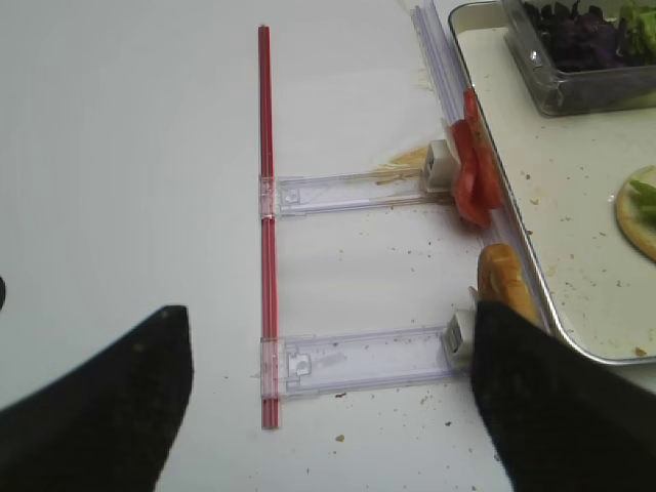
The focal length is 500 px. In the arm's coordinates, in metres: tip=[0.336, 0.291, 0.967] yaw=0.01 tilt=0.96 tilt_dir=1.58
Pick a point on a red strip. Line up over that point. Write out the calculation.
Red strip: pixel (265, 204)
Where the gripper would land: (329, 470)
Error right in the image ≈ -0.050 m
Error up in the image ≈ 0.196 m
Image right, in the arm's axes = (cos(yaw), sin(yaw)) = (cos(0.01), sin(0.01)) = (1.000, 0.010)
Image up, in the arm's axes = (-sin(yaw), cos(yaw)) = (-0.010, 1.000)
Move = error right · image right + error up · image up = -0.050 · (1.000, 0.010) + 0.196 · (-0.010, 1.000) = (-0.052, 0.196) m
New position = tip + move = (0.336, 0.291) + (-0.052, 0.196) = (0.284, 0.487) m
Length of the move = √((-0.052)² + 0.196²) = 0.203 m
Lined up already (within 0.02 m)? 0.203 ≥ 0.02, so no
